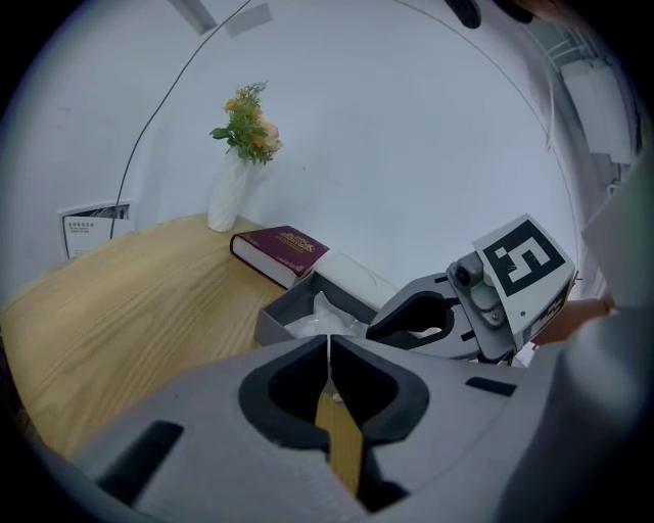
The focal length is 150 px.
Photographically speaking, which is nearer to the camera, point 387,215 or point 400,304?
point 400,304

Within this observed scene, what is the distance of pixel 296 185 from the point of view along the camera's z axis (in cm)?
44.6

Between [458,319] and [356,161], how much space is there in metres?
0.473

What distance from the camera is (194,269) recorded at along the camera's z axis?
0.203m

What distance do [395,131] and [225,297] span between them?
2.040 feet

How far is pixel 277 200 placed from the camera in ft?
1.511

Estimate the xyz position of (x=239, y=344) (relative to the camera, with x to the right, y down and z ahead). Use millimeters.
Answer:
(-99, 96, 150)

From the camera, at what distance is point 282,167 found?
429mm

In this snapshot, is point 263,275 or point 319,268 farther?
point 263,275

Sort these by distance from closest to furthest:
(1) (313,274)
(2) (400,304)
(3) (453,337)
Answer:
(3) (453,337), (2) (400,304), (1) (313,274)

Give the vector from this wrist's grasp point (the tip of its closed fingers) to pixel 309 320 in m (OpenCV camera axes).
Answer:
(-0.032, 0.028, 0.094)

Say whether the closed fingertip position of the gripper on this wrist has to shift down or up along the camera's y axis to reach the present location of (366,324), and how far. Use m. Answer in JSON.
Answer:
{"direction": "down", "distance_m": 0.053}

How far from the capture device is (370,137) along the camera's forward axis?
0.393 metres

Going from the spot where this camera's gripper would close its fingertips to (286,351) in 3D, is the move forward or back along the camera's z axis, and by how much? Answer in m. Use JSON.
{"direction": "back", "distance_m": 0.033}

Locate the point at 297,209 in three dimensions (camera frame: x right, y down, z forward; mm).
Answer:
(-91, -162, 468)

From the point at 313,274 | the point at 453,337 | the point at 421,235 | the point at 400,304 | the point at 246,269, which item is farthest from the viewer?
the point at 421,235

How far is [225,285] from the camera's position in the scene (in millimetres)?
212

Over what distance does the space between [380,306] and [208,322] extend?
0.785 feet

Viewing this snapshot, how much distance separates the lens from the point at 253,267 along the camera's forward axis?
11.06 inches

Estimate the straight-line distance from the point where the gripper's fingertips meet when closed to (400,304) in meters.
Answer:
0.092

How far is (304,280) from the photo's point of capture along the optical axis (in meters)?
0.217

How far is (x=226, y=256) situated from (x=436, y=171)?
652mm

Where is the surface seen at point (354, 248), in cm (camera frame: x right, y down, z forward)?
(9.0, -4.1, 50.1)

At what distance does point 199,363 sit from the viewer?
0.109 m

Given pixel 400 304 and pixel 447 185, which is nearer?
pixel 400 304

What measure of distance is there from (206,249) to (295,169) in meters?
0.345

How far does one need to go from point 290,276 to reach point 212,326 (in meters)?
0.144
